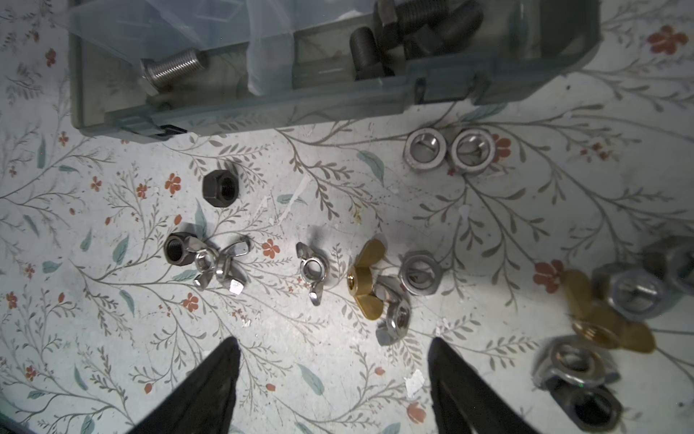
Does moving the brass wing nut at (x=360, y=281) a short way to the left in the image take it farther from the black nut at (x=220, y=181)?
Options: no | yes
no
Which direction, right or left, must x grow across the image so that the brass wing nut at (x=360, y=281) gets a larger x than the black nut at (x=220, y=181)?
Options: left | right
right
If this photo were flipped upside down, would the brass wing nut at (x=360, y=281) appear above the black nut at (x=220, y=181)?
Options: yes | no
yes
Using the usual image convention with the origin at the top-left corner, which has a greater row index: the brass wing nut at (x=360, y=281) or the black nut at (x=220, y=181)?
Options: the brass wing nut | the black nut
the brass wing nut
